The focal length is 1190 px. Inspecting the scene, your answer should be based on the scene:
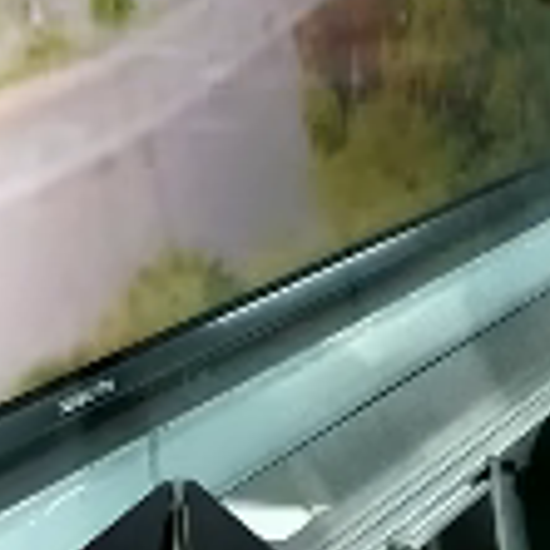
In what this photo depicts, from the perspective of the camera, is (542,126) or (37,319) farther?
(542,126)

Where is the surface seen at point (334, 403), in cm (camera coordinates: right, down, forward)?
(2.7, 5.9, 54.6)

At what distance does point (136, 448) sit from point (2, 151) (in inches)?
4.79

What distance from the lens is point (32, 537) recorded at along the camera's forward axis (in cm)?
40.6

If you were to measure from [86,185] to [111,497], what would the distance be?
0.119 meters

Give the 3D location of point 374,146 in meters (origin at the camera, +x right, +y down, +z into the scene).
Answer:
(0.048, -0.063, 0.599)

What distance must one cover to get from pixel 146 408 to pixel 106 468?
3.8 centimetres

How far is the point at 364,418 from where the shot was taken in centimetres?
56.5

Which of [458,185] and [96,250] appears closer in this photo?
[96,250]

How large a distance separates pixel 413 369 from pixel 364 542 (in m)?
0.100

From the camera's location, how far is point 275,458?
1.682ft

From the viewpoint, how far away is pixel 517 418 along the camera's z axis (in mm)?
658

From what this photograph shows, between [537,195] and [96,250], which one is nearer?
[96,250]

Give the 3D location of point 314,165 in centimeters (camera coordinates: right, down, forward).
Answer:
(1.8, -5.1, 56.3)

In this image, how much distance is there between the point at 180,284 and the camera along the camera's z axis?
0.494 m

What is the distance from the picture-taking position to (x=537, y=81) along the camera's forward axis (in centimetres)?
72.8

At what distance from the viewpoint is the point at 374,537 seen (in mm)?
544

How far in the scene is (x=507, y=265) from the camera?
0.673 metres

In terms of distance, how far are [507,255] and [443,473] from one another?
139 mm

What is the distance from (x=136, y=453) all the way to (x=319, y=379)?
0.118 meters

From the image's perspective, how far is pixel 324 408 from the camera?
54.0cm
